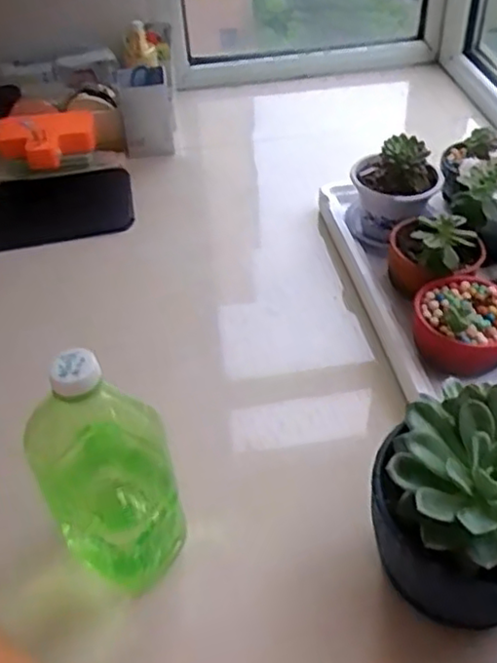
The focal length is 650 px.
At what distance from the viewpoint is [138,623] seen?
1.672 ft

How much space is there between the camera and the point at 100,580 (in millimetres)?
525

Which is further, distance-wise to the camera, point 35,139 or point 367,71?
point 367,71

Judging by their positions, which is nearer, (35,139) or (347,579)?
(347,579)

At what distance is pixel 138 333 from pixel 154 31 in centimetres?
59.3

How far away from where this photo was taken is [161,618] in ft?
1.676

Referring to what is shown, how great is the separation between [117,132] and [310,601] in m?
0.754

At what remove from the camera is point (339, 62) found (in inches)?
46.85

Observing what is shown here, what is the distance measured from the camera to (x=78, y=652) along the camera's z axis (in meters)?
0.496

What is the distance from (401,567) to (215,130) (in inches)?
30.95

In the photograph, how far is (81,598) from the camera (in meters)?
0.518

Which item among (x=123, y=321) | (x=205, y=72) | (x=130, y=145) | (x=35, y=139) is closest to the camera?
(x=123, y=321)

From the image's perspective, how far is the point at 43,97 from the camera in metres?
1.015

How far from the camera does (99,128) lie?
38.84 inches

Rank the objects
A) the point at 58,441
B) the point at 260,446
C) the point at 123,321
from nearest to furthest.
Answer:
the point at 58,441 → the point at 260,446 → the point at 123,321

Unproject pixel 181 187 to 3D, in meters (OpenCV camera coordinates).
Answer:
(-0.097, -0.210, 0.929)

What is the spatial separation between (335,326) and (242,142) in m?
0.425

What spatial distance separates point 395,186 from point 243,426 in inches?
12.42

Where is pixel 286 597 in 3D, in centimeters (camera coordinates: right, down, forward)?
(3.0, 20.3, 51.4)

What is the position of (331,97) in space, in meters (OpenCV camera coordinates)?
(0.158, -0.442, 1.200)

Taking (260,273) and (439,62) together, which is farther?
(439,62)

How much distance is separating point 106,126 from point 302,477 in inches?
24.84

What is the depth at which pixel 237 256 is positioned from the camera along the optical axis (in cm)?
78.9
